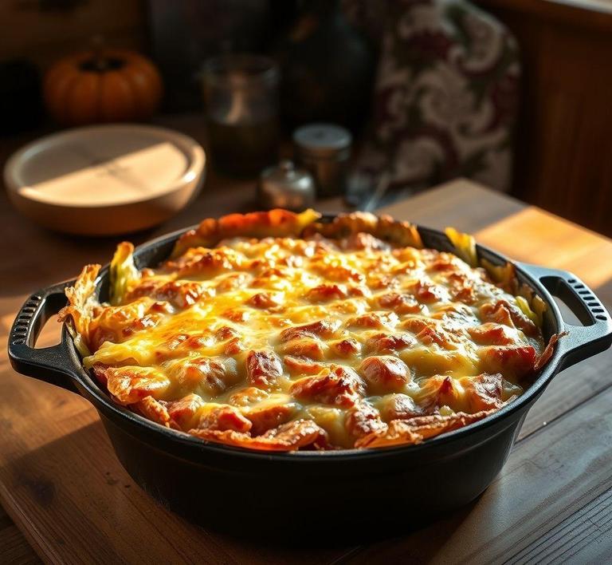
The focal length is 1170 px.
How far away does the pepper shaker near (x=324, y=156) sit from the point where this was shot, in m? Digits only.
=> 1.086
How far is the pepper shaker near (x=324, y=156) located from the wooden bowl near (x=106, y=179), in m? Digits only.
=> 0.207
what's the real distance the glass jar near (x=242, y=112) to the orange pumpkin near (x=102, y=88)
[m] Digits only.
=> 0.151
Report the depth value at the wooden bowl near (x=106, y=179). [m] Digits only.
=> 1.009
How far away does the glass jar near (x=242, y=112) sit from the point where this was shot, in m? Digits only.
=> 1.131
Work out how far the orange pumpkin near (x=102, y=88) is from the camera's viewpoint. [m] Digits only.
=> 1.170
